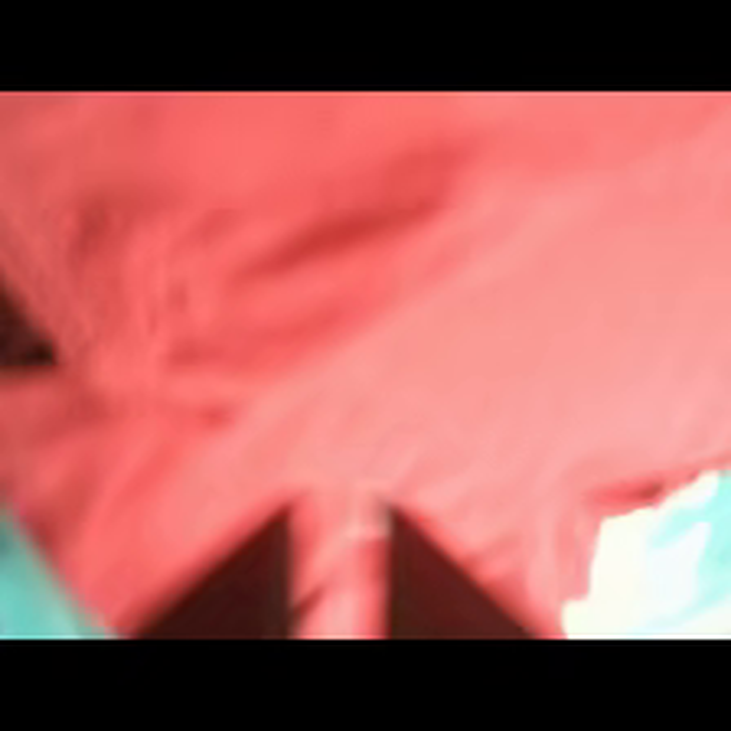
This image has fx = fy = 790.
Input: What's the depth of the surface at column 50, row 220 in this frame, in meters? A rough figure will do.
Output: 0.16 meters
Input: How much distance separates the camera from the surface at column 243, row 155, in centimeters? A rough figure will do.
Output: 17 centimeters
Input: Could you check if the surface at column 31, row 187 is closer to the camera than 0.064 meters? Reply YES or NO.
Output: NO
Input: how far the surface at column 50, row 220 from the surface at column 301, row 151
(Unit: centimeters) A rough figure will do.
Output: 6 centimeters
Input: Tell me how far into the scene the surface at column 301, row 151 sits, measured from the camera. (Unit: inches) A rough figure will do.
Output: 7 inches
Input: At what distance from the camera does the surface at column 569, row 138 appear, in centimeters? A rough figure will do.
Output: 21 centimeters
